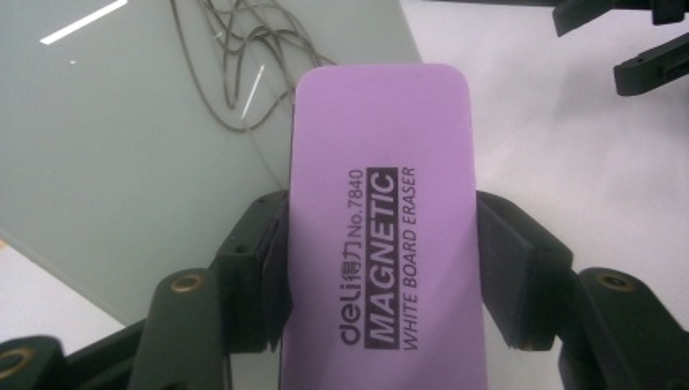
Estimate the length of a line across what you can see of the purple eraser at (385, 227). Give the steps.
Actual size: about 4.6 cm
Edges: (290, 227), (475, 227)
Apparent size = 475 - 290 = 185 px
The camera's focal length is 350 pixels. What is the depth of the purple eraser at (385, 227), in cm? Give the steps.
Depth = focal length * actual size / apparent size = 350 * 4.6 / 185 = 8.7 cm
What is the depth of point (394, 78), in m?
0.095
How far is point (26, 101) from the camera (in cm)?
10.5
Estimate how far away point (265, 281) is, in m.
0.072
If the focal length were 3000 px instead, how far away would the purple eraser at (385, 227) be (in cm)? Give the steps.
Depth = focal length * actual size / apparent size = 3000 * 4.6 / 185 = 74.6 cm
